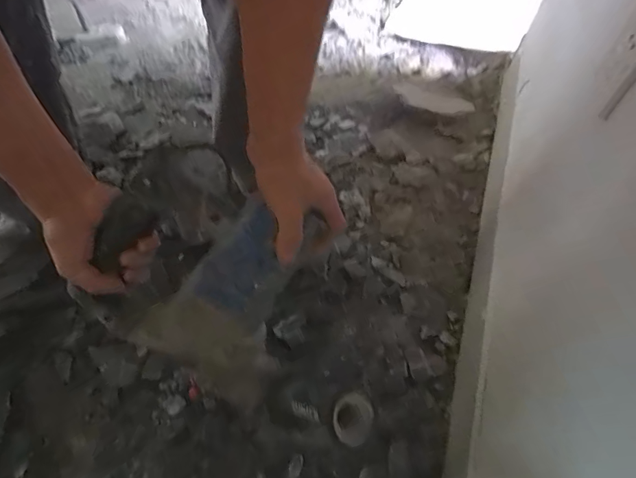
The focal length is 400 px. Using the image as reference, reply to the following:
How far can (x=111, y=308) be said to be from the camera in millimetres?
417

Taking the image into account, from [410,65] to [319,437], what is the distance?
916 millimetres

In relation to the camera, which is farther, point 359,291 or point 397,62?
point 397,62

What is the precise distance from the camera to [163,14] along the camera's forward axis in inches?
44.91

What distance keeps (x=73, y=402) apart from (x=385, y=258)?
1.768 feet

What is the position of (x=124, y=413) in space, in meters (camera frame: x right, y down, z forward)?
(-0.270, 0.244, 0.557)

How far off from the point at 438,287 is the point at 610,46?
0.396 m

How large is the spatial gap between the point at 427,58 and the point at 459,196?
1.557ft

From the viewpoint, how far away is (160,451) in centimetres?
53.0

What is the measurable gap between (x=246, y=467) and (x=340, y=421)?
0.974 ft

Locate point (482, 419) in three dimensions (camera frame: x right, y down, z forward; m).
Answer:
(0.187, 0.205, 0.453)

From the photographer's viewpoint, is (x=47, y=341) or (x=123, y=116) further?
(x=123, y=116)

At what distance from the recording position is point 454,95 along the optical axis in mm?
972

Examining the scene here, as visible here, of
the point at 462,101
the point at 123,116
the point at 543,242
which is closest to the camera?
the point at 543,242

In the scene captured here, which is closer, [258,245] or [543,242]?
[258,245]

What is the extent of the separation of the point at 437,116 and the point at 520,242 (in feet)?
1.595

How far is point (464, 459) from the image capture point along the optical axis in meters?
0.516

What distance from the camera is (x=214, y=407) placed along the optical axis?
55.5 centimetres

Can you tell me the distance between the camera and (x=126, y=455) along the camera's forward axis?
0.533m

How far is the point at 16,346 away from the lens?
0.599 m

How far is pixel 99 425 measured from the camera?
1.828 ft

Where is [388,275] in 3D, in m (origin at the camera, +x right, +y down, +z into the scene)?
(0.122, 0.063, 0.684)

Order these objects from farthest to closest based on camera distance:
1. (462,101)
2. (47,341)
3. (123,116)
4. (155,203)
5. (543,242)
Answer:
1. (462,101)
2. (123,116)
3. (47,341)
4. (543,242)
5. (155,203)
